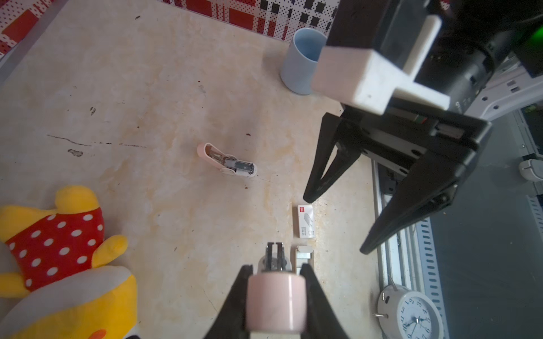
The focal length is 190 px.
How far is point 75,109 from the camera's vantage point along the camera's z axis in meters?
0.334

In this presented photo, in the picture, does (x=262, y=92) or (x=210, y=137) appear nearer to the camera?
(x=210, y=137)

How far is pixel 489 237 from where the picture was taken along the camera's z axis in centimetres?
44.2

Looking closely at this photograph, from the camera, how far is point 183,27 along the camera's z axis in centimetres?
44.4

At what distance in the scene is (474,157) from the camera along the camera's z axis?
11.1 cm

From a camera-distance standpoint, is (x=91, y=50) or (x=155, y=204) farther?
(x=91, y=50)

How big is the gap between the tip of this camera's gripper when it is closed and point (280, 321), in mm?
36

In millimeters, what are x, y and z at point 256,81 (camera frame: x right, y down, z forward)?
(-43, -185, 441)

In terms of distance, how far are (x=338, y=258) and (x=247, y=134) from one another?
285 mm

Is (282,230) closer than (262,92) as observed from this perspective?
Yes

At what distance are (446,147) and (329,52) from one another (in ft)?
0.291

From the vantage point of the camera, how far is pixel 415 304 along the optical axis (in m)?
0.320

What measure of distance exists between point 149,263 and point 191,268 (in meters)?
0.061

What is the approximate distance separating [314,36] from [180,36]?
11.93 inches

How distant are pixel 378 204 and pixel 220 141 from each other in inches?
13.86

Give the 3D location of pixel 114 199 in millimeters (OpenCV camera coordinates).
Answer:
(-256, 47, 304)

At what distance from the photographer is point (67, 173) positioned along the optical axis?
30.1 centimetres

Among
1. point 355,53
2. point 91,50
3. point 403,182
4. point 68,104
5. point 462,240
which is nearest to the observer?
point 355,53

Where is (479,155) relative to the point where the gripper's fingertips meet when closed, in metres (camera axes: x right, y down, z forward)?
(0.128, -0.058, 0.024)

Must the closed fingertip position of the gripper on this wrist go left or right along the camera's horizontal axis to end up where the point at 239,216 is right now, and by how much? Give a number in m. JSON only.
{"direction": "left", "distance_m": 0.062}

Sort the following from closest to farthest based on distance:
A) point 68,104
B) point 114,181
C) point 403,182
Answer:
1. point 403,182
2. point 114,181
3. point 68,104

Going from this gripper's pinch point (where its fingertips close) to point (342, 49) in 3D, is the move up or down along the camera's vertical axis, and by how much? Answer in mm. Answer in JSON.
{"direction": "up", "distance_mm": 102}

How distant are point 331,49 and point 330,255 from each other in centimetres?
34.1

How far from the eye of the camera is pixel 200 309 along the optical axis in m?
0.285

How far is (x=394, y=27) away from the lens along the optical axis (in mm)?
78

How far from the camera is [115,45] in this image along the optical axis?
1.281ft

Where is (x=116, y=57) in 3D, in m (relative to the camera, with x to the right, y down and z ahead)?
(-0.318, -0.206, 0.382)
